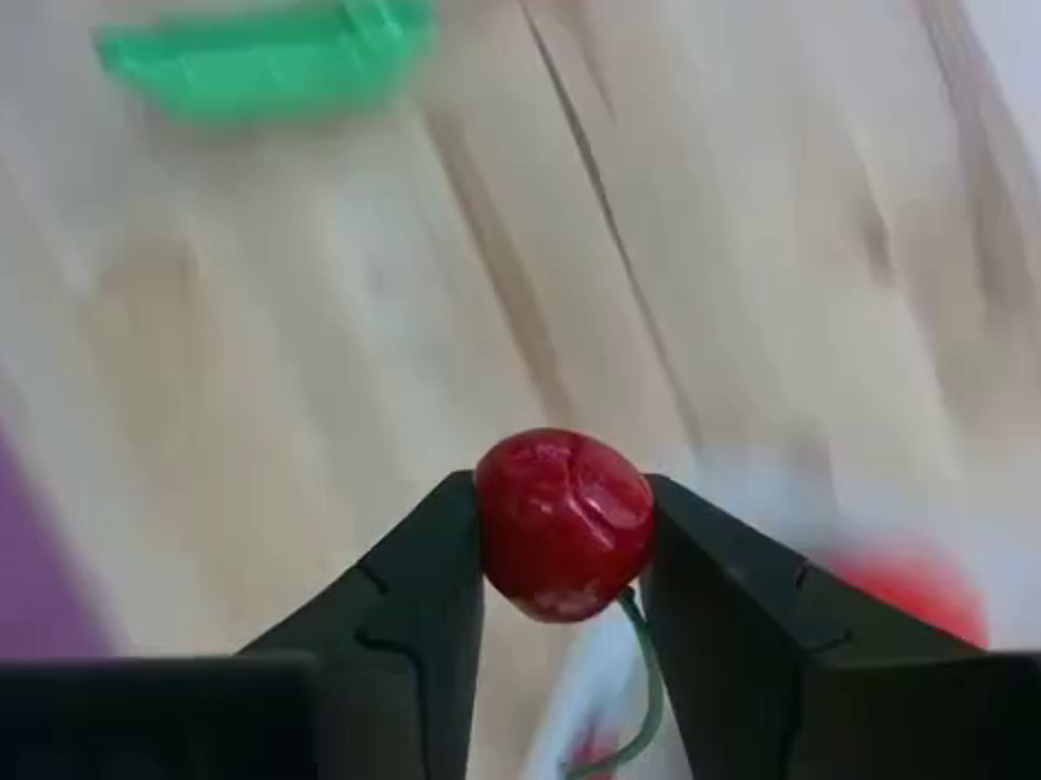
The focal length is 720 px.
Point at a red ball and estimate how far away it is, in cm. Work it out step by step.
Pixel: (563, 492)
Edge pixels: (557, 431), (577, 619)
Apparent span = sqrt((577 - 557)**2 + (619 - 431)**2) = 189 px
Real span ~ 2.4 cm
Depth = focal length * real span / apparent span = 720 * 2.4 / 189 = 9.1 cm
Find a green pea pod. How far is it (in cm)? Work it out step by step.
Pixel: (298, 60)
Edge pixels: (126, 83), (430, 41)
Apparent span = sqrt((430 - 126)**2 + (83 - 41)**2) = 307 px
Real span ~ 8.8 cm
Depth = focal length * real span / apparent span = 720 * 8.8 / 307 = 20.6 cm
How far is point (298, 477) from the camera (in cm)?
24.9
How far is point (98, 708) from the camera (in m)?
0.034
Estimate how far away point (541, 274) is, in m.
0.241
